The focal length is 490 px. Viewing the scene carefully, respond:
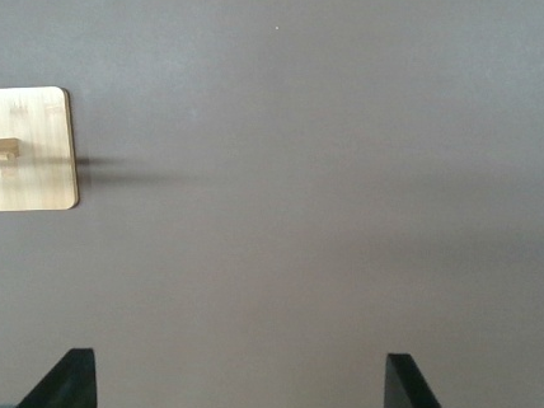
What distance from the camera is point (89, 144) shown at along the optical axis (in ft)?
2.119

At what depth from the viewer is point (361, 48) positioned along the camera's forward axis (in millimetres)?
619

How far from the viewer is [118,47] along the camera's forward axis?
2.043ft

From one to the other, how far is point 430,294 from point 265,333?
234 mm

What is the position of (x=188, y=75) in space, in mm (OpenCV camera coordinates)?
(-107, -165, 628)

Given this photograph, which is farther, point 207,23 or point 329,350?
point 329,350

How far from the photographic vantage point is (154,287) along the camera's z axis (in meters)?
0.682

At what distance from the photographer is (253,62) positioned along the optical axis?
0.624 meters

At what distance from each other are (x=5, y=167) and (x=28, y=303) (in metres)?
0.193

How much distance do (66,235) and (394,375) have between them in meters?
0.616

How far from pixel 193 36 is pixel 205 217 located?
235 millimetres

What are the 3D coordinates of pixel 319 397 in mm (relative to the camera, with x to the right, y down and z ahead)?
(68, 276, 708)

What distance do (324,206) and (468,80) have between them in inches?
9.62

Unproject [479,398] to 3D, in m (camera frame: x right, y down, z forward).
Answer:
(0.297, 0.278, 0.705)

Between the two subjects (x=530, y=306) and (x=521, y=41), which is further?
(x=530, y=306)

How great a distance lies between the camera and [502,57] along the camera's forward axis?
61.8 cm

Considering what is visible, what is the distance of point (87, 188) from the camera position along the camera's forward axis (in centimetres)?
65.7

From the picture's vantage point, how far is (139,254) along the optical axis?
0.673 m

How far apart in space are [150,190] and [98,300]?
175 mm

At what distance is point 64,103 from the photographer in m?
0.629

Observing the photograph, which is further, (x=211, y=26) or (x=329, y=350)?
(x=329, y=350)
